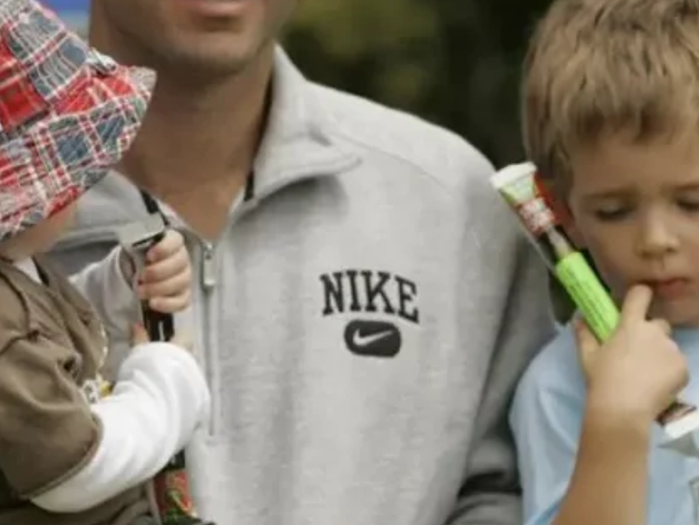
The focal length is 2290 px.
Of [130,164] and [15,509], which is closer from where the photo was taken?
[15,509]

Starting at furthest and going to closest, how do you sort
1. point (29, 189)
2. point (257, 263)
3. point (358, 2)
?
point (358, 2) > point (257, 263) > point (29, 189)

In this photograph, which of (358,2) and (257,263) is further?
(358,2)

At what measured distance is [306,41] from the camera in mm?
13339

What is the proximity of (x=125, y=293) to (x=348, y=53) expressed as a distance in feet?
33.6

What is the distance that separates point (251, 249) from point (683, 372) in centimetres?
62

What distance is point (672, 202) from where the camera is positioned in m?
2.98

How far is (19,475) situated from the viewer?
256 centimetres

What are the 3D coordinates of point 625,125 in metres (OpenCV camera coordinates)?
(0.36, -0.18, 2.95)

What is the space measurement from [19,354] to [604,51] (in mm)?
906

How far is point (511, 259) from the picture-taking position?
10.7 ft

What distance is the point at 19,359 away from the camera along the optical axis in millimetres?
2580

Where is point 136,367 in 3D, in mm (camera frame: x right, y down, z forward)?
(-253, 125, 2765)

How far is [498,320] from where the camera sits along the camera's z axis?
3233 mm

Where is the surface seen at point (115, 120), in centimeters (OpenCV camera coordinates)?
(-28, -17, 273)

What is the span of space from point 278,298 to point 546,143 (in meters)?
0.42

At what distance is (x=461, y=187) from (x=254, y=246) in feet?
1.05

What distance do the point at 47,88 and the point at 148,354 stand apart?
340 millimetres

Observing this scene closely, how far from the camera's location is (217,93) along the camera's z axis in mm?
3149

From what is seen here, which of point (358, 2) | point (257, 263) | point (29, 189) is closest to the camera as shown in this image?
point (29, 189)

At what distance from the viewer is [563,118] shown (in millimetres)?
3011

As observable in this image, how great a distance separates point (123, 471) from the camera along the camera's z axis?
103 inches
